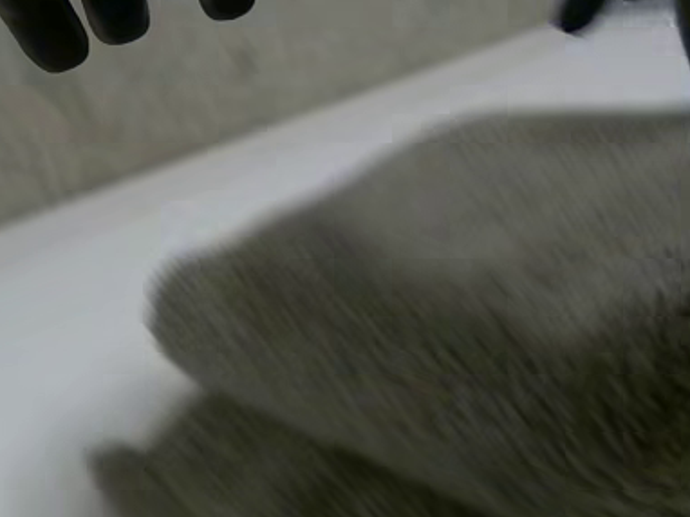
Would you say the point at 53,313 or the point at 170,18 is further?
the point at 170,18

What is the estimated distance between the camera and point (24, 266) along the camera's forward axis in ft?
1.615

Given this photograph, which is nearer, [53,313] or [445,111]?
[53,313]

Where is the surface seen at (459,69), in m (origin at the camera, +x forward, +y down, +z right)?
(0.777, -0.208, 0.126)

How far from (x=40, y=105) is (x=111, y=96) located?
62 millimetres

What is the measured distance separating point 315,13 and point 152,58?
181 mm

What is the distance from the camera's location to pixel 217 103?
0.694 metres

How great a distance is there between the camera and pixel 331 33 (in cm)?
74.4

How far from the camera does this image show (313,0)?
72.7 cm

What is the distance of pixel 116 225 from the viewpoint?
53.4 cm

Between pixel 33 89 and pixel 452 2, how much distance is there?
0.475 meters

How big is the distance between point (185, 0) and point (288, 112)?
15.1 centimetres

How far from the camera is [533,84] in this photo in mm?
645

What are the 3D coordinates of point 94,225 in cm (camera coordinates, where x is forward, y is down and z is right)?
(54.7, -2.6, -19.4)

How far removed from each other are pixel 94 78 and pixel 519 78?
0.397 meters

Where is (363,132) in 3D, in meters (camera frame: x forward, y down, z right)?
(0.627, -0.112, 0.017)

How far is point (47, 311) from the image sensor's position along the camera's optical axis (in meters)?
0.407

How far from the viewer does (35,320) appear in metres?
0.396

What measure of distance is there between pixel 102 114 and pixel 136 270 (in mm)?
261

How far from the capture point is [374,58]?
2.556 feet
